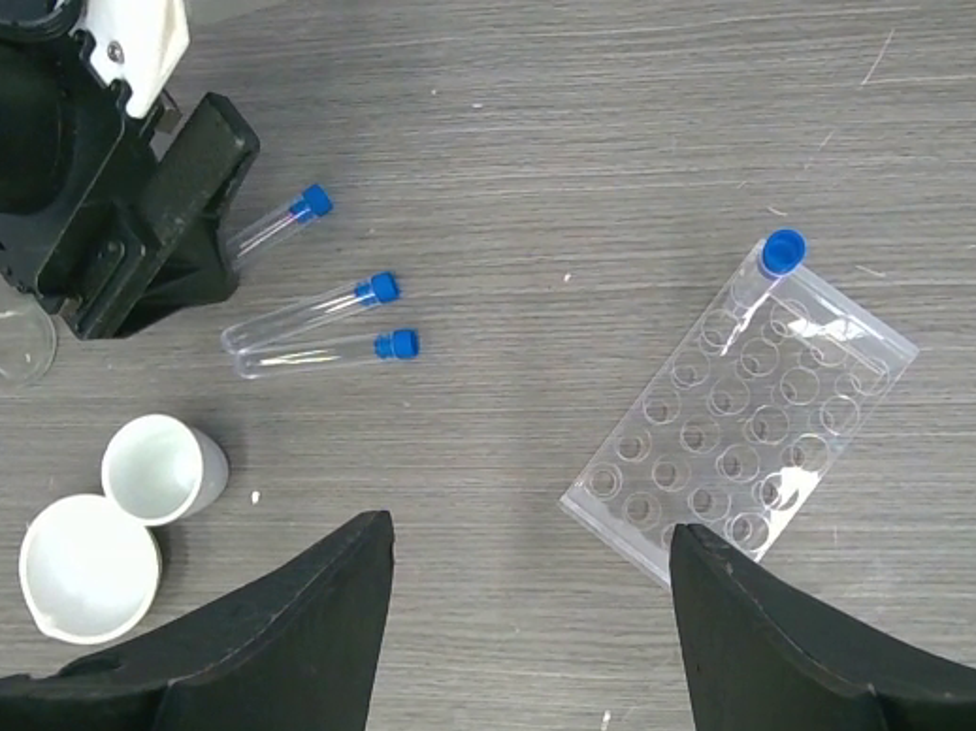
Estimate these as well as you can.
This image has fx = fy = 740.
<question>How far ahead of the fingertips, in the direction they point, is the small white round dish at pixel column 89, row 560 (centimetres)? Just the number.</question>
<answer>9.1</answer>
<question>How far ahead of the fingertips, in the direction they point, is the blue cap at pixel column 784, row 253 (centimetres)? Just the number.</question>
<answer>11.8</answer>
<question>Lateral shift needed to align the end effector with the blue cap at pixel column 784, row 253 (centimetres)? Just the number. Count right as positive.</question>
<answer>+8.0</answer>
